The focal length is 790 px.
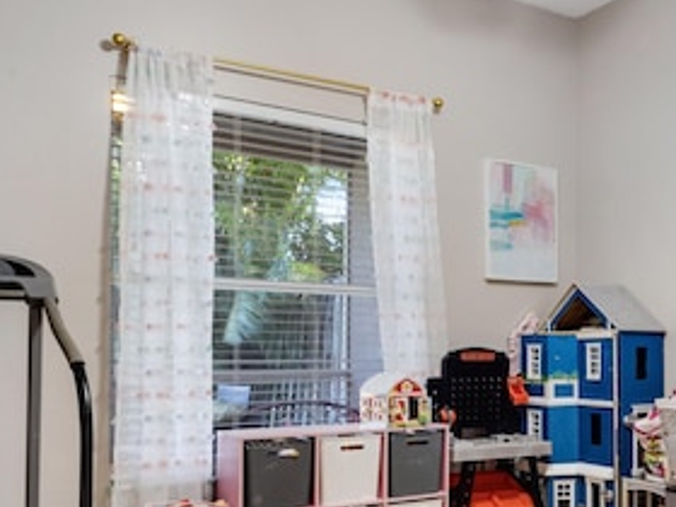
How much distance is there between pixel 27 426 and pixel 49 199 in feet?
2.85

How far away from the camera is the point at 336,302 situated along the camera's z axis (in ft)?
12.3

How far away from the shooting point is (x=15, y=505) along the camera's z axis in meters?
2.97

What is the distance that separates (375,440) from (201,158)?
138cm

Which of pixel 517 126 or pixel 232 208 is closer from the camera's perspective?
pixel 232 208

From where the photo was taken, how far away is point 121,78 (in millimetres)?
3341

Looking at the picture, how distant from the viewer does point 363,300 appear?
380 cm

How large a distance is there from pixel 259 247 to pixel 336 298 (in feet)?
1.46

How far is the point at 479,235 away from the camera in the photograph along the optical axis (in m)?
4.10

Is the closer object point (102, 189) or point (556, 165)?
point (102, 189)

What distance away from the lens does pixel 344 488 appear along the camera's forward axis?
3252 millimetres

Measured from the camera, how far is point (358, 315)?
379 cm

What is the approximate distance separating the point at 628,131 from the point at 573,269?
812 millimetres

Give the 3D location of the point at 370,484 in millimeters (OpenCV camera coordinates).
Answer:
(146, 994, 3307)

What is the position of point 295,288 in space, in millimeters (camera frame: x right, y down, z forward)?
(-177, 170, 3629)

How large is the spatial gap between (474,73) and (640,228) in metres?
1.19

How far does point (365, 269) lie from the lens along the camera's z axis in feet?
12.5

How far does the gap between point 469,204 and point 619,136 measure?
920mm

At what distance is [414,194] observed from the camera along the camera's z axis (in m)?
3.80

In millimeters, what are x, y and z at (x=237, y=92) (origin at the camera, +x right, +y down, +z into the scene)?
(-409, -673, 3558)
